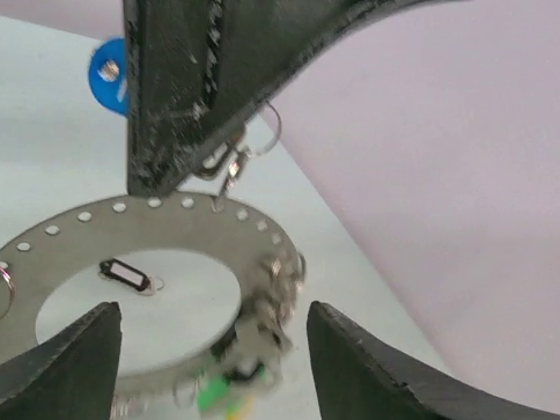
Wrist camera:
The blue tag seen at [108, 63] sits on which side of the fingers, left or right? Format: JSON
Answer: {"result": "left"}
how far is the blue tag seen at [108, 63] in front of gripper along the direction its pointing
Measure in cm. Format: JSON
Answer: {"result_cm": 5.6}
